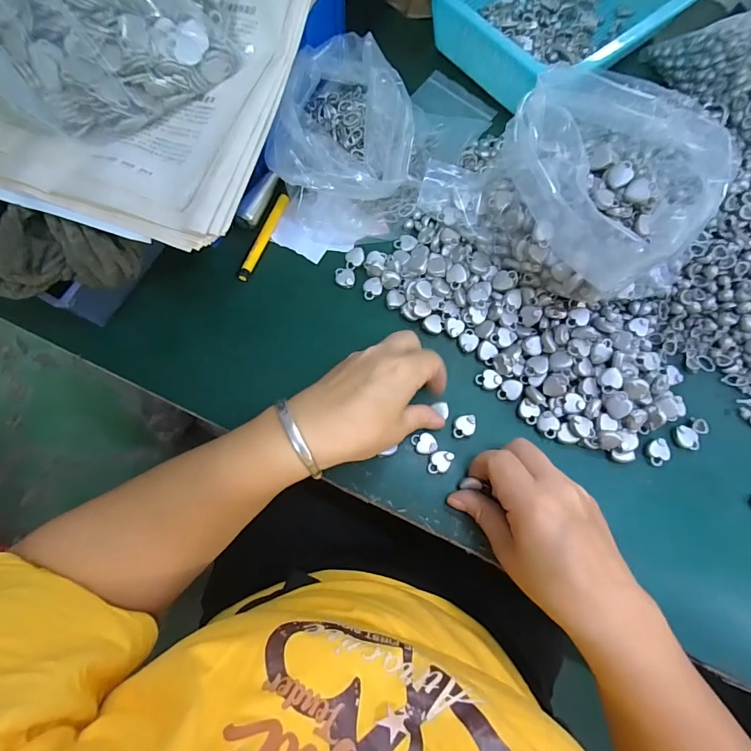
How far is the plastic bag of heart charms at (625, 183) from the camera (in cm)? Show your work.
Edge pixels: (656, 84), (550, 290)
Actual span ~ 17.6 cm
Apparent span = sqrt((656 - 550)**2 + (290 - 84)**2) = 232 px
Focal length ~ 400 px
Depth = focal length * actual span / apparent span = 400 * 17.6 / 232 = 30.3 cm
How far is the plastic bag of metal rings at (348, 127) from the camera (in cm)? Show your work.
Edge pixels: (349, 32), (349, 198)
Actual span ~ 13.9 cm
Apparent span = 198 - 32 = 166 px
Depth = focal length * actual span / apparent span = 400 * 13.9 / 166 = 33.5 cm
